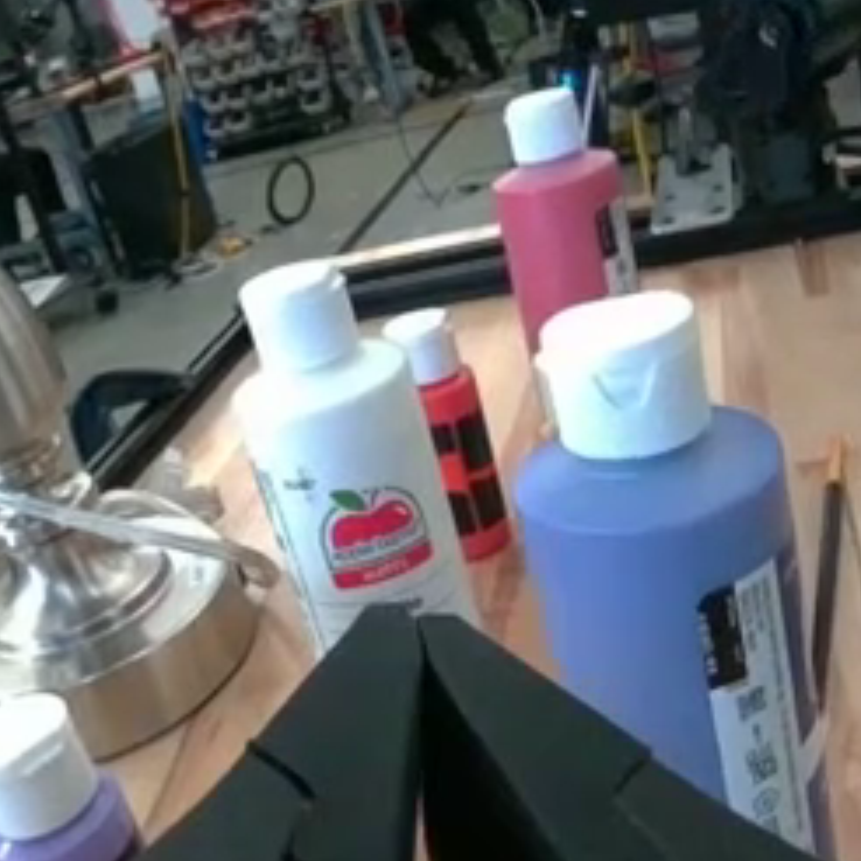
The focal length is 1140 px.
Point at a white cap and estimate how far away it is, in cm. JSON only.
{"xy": [624, 379], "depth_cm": 20.9}
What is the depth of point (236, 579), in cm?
43.8
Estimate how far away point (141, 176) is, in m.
3.724
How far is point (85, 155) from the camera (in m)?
3.703
